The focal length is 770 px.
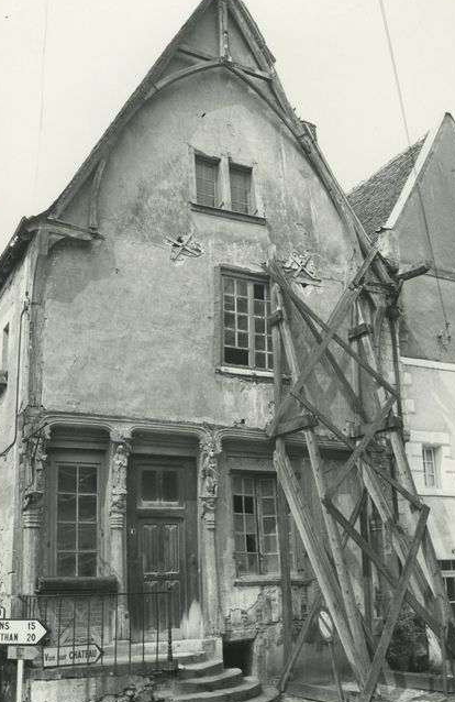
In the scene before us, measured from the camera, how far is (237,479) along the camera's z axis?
1248 cm

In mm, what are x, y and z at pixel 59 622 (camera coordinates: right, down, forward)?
(-2227, 3601, 10247)

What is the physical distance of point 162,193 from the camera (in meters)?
12.8

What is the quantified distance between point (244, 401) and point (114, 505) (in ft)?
9.30

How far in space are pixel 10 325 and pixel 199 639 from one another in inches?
225

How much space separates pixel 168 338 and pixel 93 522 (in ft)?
9.91

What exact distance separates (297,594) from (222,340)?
4.26 metres

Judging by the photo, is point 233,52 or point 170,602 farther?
point 233,52

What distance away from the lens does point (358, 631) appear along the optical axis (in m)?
10.3

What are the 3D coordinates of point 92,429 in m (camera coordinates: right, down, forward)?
(-1.95, 1.14, 11.16)

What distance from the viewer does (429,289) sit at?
1562cm

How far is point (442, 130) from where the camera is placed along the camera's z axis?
16889mm

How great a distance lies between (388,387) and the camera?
12621 mm

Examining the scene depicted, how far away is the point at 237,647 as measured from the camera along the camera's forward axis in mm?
11853

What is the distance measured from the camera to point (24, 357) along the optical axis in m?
11.0

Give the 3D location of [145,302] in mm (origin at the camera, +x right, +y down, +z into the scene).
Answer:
(-1284, -767, 12094)

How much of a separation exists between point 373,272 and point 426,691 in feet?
23.9

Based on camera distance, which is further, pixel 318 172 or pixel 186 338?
pixel 318 172

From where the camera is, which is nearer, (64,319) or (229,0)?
(64,319)

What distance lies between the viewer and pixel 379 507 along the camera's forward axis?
1231cm

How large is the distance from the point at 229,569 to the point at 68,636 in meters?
2.66
